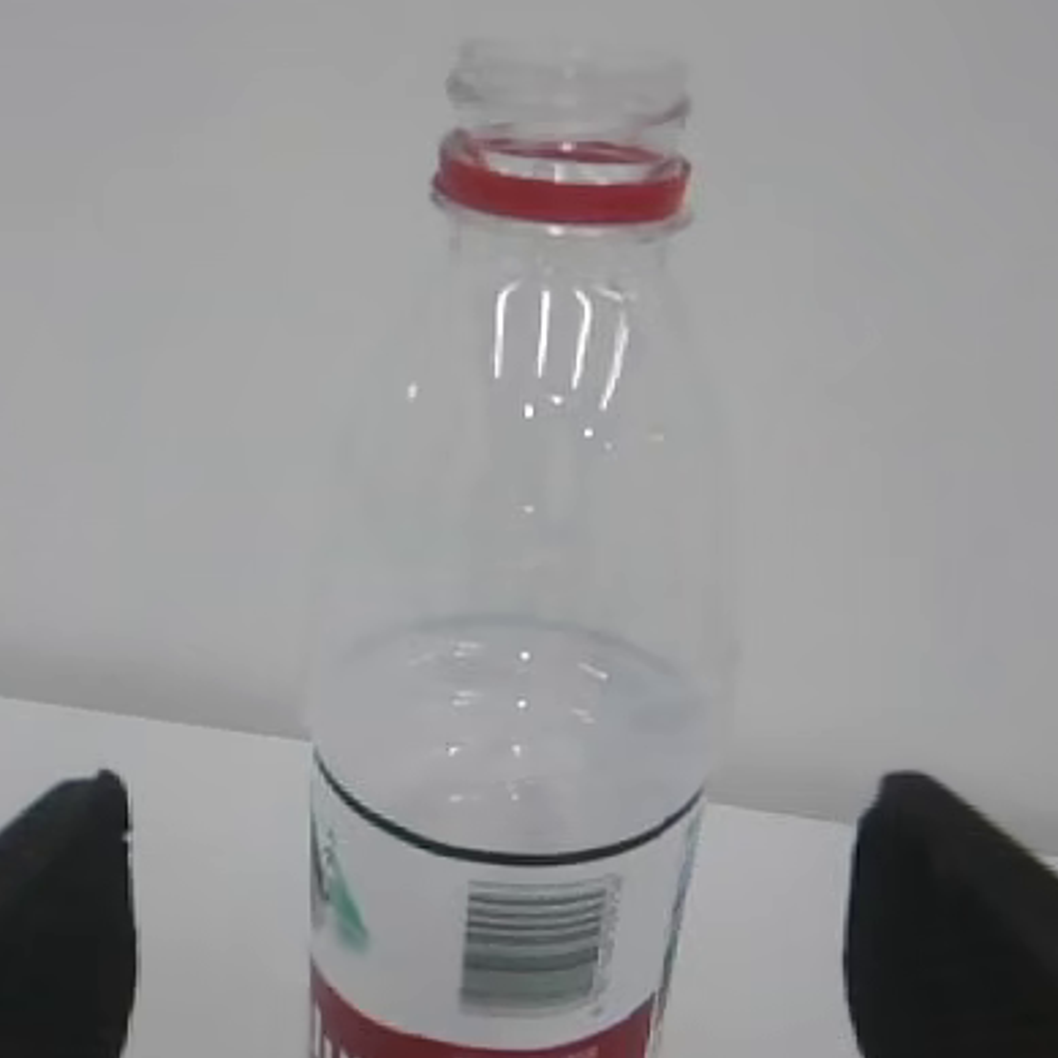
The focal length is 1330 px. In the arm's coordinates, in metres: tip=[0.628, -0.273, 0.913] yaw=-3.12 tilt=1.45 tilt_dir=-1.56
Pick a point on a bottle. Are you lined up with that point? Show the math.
Bottle: pixel (518, 760)
Going straight down, the gripper lands: below the picture
Error right in the picture ≈ 0.008 m
Error up in the picture ≈ 0.049 m
Picture right, in the arm's axes = (cos(yaw), sin(yaw)) = (cos(-3.12), sin(-3.12)) = (-1.000, -0.022)
Picture up, in the arm's axes = (-sin(yaw), cos(yaw)) = (0.022, -1.000)
Move = error right × picture right + error up × picture up = 0.008 × (-1.000, -0.022) + 0.049 × (0.022, -1.000) = (-0.007, -0.049) m
New position = tip + move = (0.628, -0.273) + (-0.007, -0.049) = (0.621, -0.322) m
Distance to move = √((-0.007)² + (-0.049)²) = 0.049 m
Lined up (within 0.02 m)? 0.049 ≥ 0.02, so no
